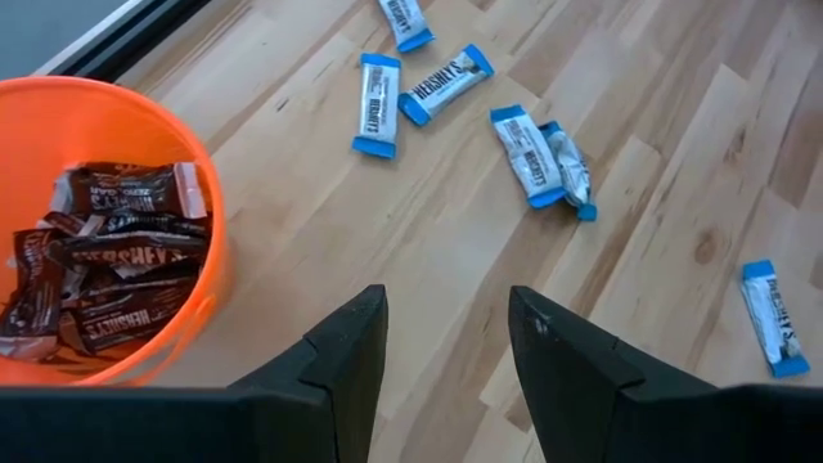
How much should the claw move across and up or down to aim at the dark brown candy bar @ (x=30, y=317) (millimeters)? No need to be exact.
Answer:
207 millimetres left / 56 millimetres down.
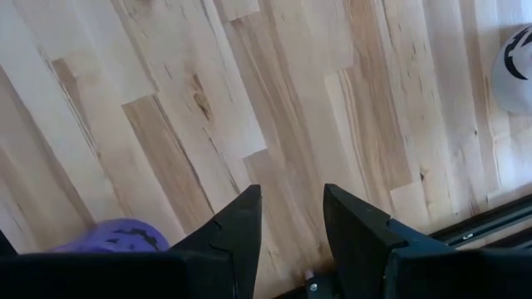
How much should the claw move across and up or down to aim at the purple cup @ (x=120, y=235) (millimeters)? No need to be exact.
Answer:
167 millimetres left / 125 millimetres down.
